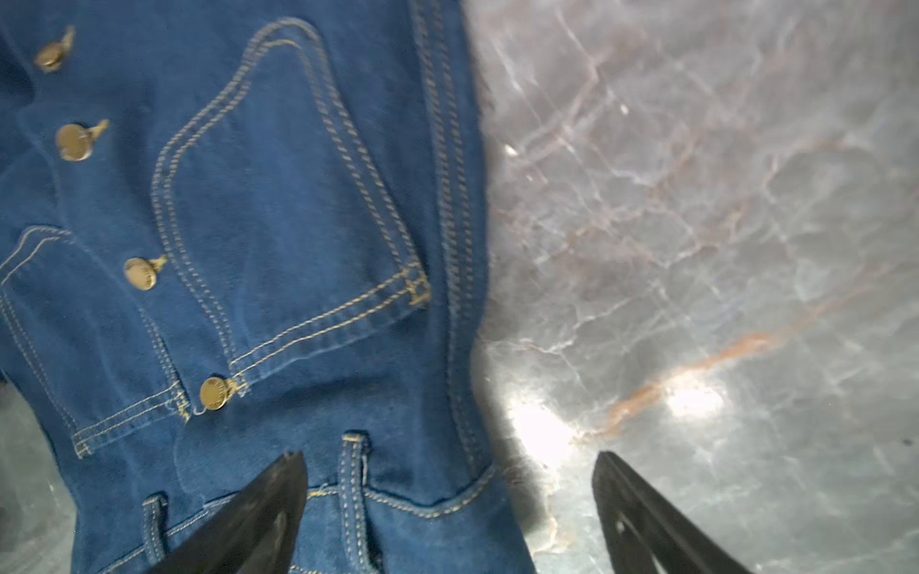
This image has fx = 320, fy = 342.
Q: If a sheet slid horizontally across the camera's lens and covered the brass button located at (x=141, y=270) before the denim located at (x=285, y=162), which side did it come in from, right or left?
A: left
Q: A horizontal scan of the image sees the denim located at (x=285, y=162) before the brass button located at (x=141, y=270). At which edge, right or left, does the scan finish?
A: left
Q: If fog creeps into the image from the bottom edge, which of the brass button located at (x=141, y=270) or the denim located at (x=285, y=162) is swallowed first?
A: the brass button
